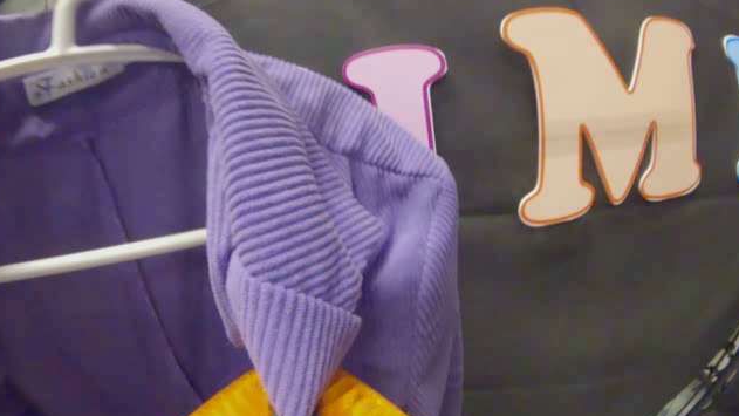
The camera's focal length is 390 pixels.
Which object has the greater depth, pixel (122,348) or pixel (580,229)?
pixel (580,229)

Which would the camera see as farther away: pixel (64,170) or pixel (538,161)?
pixel (538,161)

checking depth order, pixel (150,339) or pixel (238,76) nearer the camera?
pixel (238,76)

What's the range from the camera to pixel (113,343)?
13.6 centimeters

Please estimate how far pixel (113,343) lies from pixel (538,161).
47.3 centimeters

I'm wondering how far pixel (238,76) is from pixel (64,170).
9.8 centimeters

